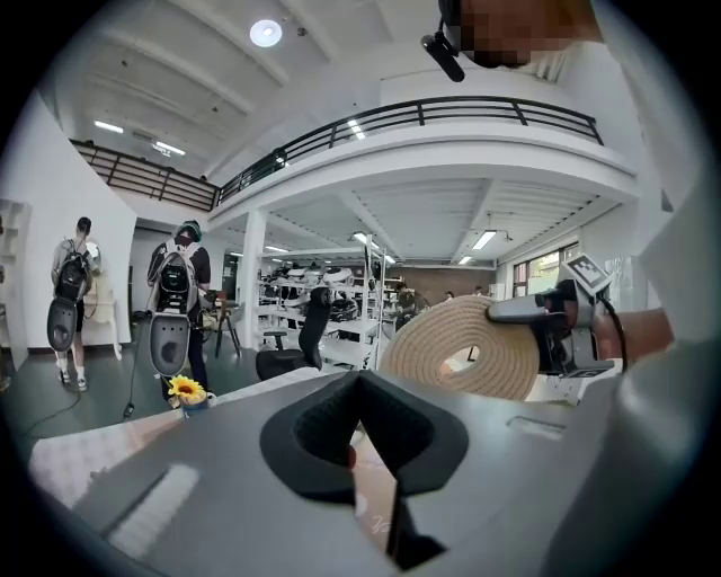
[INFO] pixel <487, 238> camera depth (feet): 8.9
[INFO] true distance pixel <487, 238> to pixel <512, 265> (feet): 9.7
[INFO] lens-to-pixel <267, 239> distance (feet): 15.8
